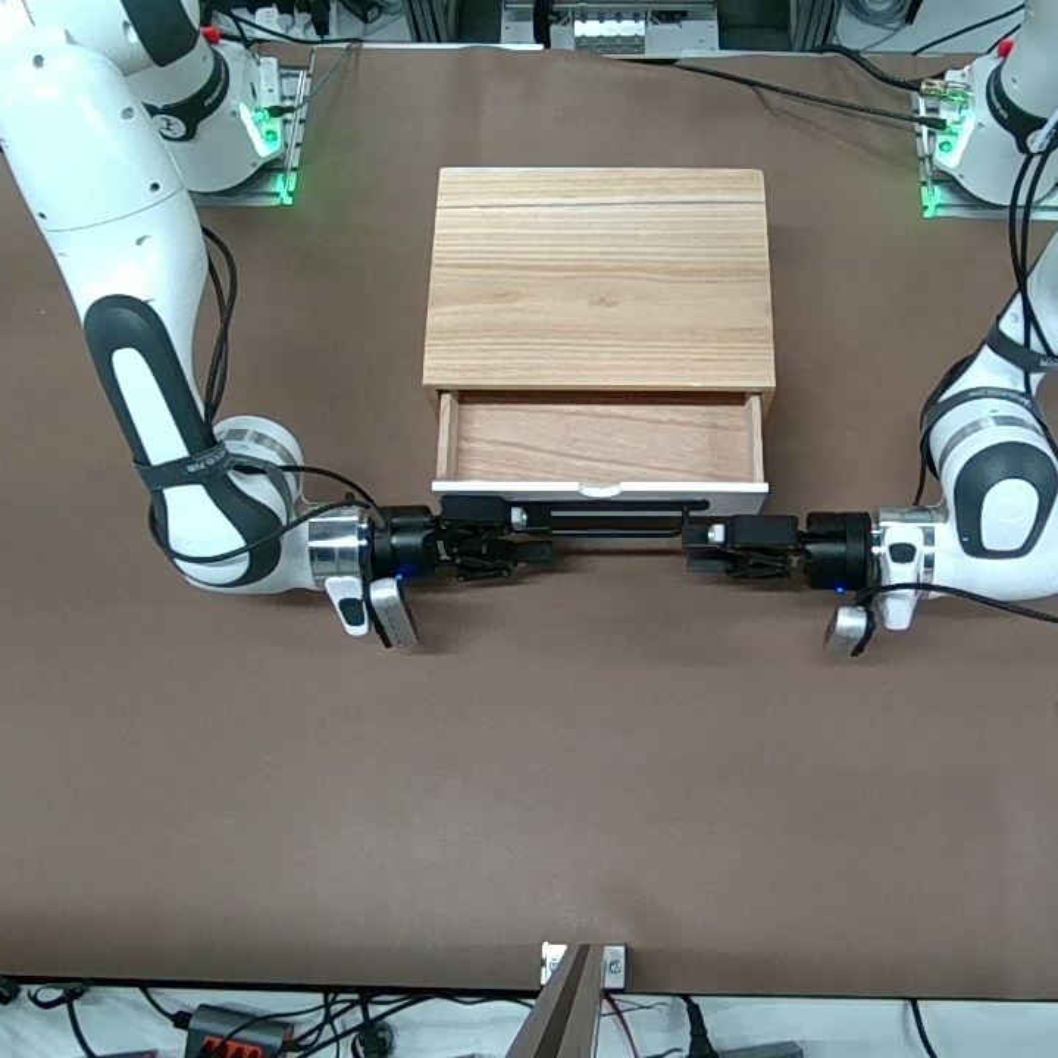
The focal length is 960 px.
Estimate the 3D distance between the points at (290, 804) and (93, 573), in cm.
35.9
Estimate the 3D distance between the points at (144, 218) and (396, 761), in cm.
59.1
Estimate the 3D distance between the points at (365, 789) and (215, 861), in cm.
16.7
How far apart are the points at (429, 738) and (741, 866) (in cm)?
35.7
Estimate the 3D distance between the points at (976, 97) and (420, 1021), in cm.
122.8
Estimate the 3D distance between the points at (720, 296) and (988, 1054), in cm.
80.0
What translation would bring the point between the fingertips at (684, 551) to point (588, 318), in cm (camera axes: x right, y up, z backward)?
-9.3, 23.4, -3.7
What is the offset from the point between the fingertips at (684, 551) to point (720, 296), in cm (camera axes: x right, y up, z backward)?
4.1, 25.8, -4.3
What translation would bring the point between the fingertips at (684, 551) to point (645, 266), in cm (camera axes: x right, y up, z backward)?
-3.4, 29.1, -5.4
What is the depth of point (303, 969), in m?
0.969
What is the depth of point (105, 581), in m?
1.101
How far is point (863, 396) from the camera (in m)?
1.175
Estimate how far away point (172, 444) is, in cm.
75.1
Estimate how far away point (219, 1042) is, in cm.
92.0
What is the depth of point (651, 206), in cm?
100.5
